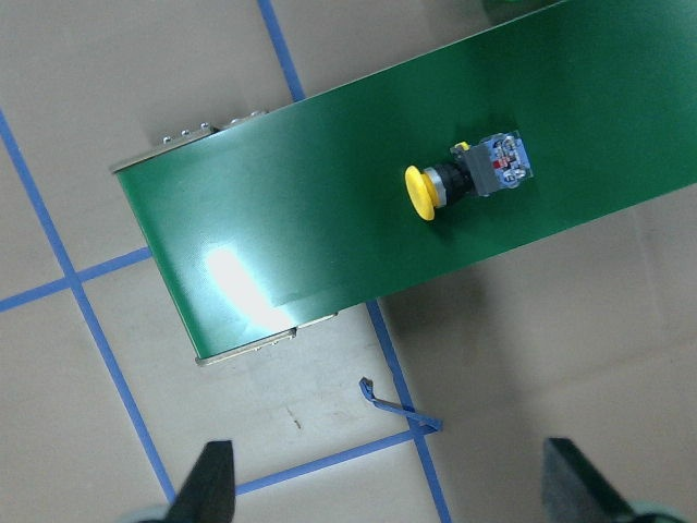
Question: Depth to the surface at x=129, y=197, please. [centimetres] A rough figure will do. Spell it out.
Answer: Thirty-six centimetres.

Question: Depth to the surface at x=179, y=308, please. [centimetres] A rough figure will do. Spell it out.
Answer: Thirty-seven centimetres.

Question: Depth to the surface at x=352, y=423, please. [centimetres] A rough figure will do. Spell it out.
Answer: Forty-seven centimetres.

Question: Depth to the surface at x=675, y=501, please. [centimetres] A rough figure will do. Spell it out.
Answer: Forty-eight centimetres.

